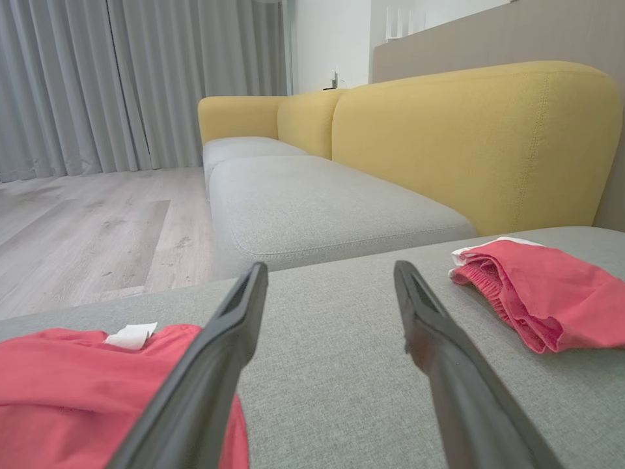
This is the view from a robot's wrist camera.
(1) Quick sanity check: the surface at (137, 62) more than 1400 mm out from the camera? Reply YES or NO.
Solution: YES.
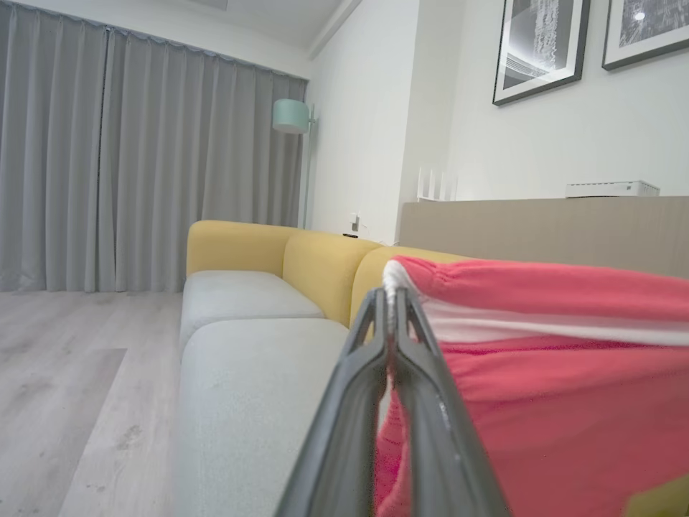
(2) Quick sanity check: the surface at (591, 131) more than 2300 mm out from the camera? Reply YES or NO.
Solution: NO.
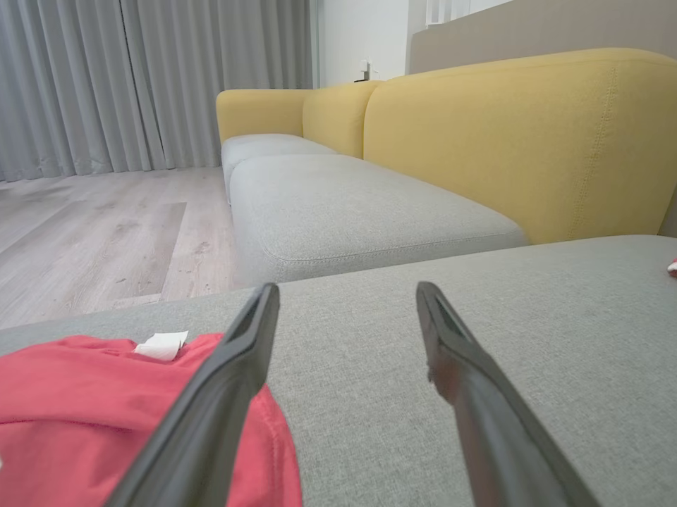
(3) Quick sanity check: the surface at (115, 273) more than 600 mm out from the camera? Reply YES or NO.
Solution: YES.
